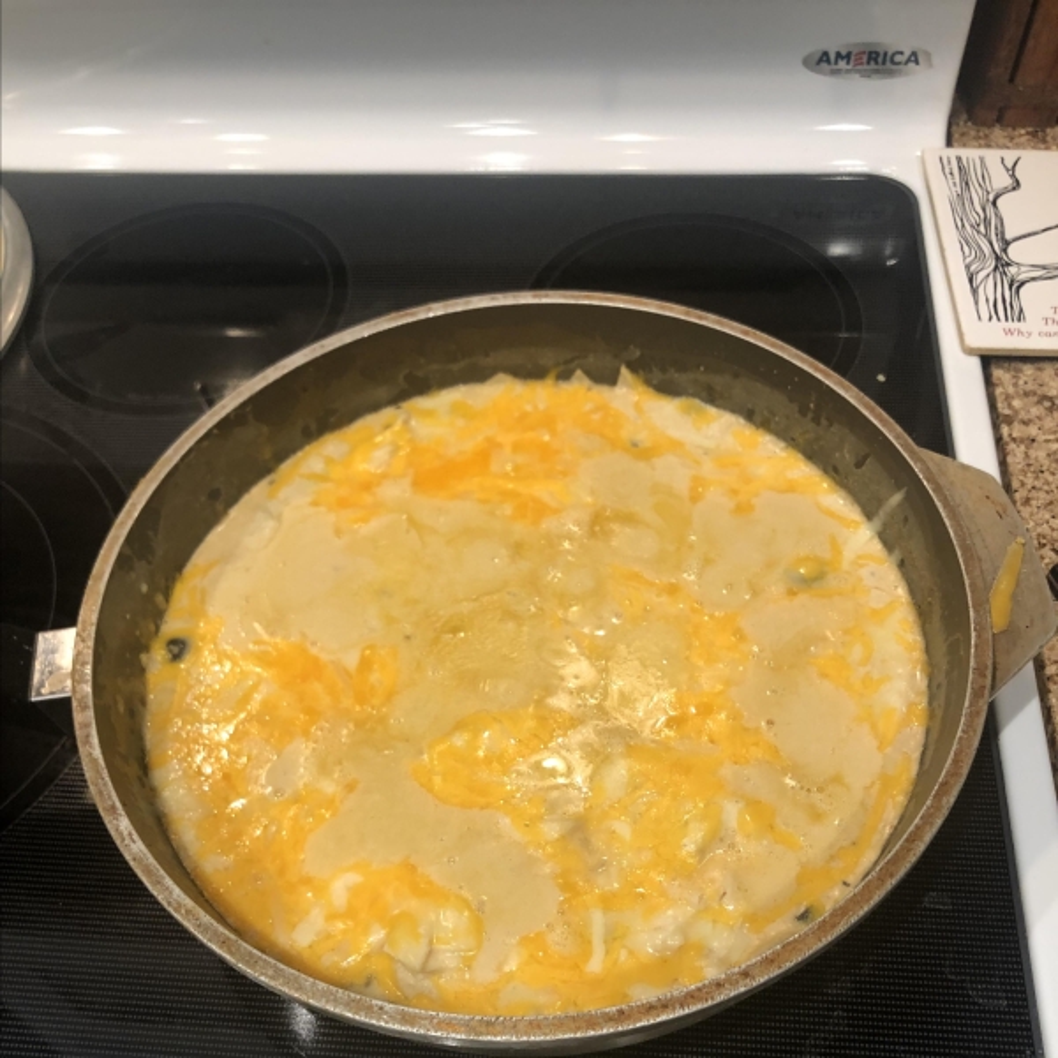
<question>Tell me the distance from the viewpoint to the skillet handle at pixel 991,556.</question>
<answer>0.485 m.</answer>
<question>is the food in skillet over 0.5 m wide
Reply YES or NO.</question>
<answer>NO.</answer>
